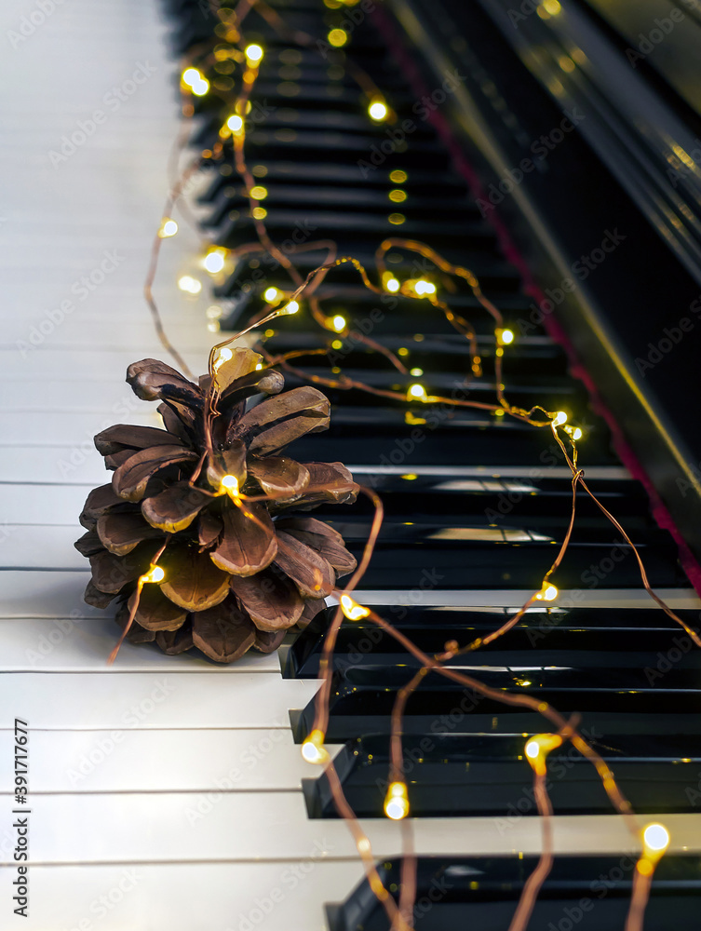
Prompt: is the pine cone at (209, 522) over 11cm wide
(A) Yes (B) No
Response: B

